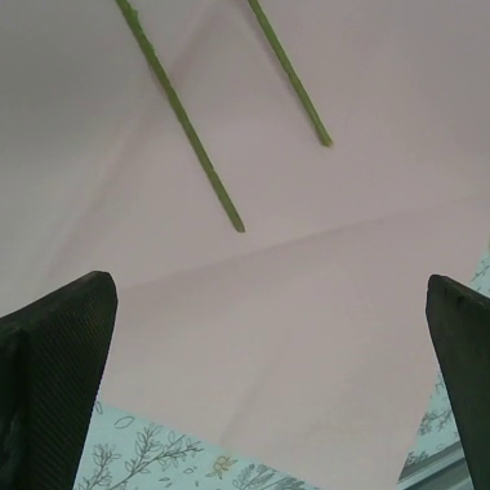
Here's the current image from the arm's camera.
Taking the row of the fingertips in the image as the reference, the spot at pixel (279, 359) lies below it.
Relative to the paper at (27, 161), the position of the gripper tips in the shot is lower.
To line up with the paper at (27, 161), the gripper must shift left.
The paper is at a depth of 25.0 centimetres.
